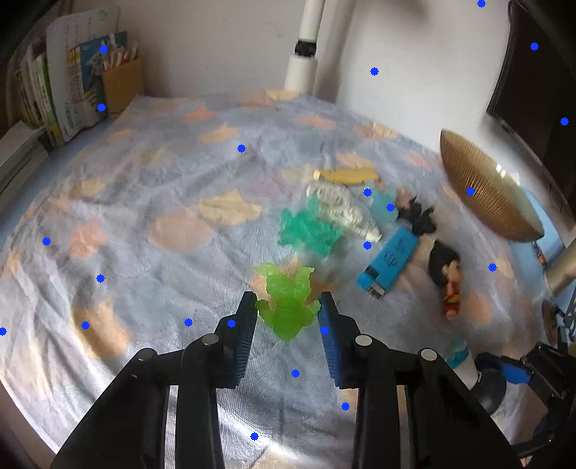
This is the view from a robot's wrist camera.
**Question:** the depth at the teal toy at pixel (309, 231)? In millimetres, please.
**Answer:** 163 millimeters

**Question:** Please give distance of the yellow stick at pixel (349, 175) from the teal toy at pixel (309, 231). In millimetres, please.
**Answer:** 105 millimeters

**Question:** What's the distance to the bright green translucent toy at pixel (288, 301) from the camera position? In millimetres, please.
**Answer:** 106 millimeters

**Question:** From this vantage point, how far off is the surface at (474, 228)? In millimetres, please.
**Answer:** 231 millimeters

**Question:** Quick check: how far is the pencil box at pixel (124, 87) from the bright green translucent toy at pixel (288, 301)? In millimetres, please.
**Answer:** 516 millimeters

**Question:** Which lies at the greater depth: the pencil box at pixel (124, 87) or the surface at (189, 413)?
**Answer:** the pencil box at pixel (124, 87)

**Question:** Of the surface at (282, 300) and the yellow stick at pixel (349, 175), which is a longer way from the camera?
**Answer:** the yellow stick at pixel (349, 175)

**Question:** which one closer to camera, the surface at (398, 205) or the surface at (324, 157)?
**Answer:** the surface at (398, 205)

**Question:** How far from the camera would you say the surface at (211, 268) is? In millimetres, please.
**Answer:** 147 millimeters

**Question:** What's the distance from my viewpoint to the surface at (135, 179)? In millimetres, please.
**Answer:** 194 millimeters

